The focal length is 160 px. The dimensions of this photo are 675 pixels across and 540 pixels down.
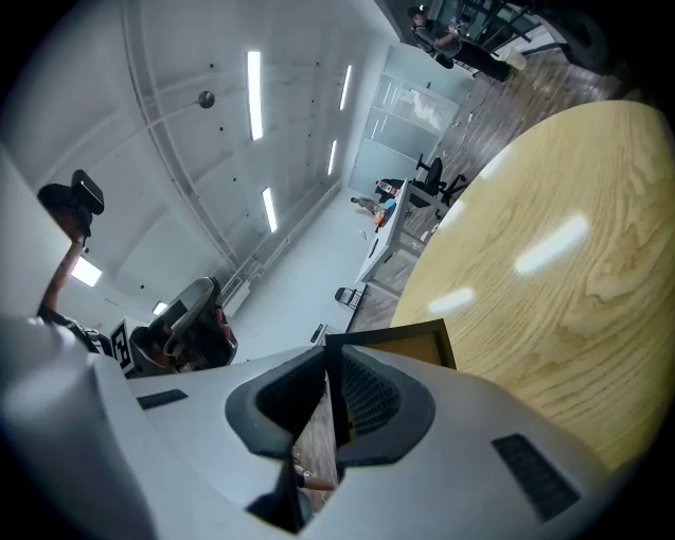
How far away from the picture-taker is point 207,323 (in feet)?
0.511

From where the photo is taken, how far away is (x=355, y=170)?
5347 mm

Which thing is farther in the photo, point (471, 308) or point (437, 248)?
point (437, 248)

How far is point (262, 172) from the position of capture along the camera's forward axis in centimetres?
327.7

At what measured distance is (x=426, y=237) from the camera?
7.401 feet

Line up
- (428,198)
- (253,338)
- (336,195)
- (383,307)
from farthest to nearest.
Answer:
1. (336,195)
2. (253,338)
3. (383,307)
4. (428,198)

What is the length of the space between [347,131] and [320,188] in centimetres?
223.5

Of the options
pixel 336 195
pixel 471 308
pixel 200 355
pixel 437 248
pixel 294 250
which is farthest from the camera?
pixel 336 195

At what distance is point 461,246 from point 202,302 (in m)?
0.441

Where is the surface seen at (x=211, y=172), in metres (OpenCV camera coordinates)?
(-2.189, -1.691, 2.072)

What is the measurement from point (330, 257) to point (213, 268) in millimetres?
3164

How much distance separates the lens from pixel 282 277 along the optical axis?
4.428 meters

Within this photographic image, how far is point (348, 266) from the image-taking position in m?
4.862

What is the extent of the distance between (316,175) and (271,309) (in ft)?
17.134

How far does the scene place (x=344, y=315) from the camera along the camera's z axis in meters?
4.240

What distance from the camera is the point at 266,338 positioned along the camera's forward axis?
3.696 meters

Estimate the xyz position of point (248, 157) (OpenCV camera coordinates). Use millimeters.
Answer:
(-1844, -2332, 2644)

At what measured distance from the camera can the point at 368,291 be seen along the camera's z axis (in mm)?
4331

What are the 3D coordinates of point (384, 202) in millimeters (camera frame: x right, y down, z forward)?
(673, -976, 2151)

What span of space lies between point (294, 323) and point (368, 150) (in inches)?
230.83

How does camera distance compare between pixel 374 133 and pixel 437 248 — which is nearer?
pixel 437 248

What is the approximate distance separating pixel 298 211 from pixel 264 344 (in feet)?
13.426

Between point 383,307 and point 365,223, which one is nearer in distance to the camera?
point 383,307
